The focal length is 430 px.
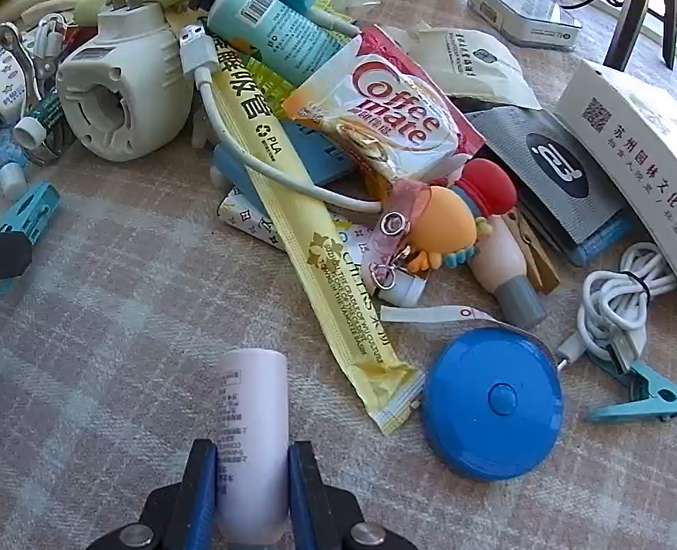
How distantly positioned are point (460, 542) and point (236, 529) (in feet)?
0.24

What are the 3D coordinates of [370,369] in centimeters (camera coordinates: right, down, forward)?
(1.0, 2.9, 13.5)

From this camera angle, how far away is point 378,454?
0.13 metres

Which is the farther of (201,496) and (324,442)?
(324,442)

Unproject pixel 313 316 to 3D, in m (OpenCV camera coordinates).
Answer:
(-0.008, 0.014, 0.149)

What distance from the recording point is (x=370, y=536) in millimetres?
72

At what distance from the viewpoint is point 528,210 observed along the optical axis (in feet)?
0.55

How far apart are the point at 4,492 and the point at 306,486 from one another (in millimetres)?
119

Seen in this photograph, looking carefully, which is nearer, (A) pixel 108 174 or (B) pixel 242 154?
(B) pixel 242 154

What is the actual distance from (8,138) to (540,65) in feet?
1.07

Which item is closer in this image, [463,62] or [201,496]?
[201,496]

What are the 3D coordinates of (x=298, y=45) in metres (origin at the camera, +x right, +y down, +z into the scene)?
(-0.011, -0.088, 0.149)

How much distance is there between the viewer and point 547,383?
0.13 meters

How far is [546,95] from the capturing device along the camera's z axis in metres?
0.23

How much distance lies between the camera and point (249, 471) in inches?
3.80

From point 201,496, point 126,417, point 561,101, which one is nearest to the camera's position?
point 201,496

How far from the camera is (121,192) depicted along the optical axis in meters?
0.17

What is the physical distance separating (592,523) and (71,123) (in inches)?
10.62

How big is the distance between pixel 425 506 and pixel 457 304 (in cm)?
7.2

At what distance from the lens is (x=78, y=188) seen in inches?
6.92

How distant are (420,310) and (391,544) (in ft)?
0.27

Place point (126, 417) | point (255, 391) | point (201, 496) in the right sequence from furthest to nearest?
point (126, 417)
point (255, 391)
point (201, 496)

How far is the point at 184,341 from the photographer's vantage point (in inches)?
5.61
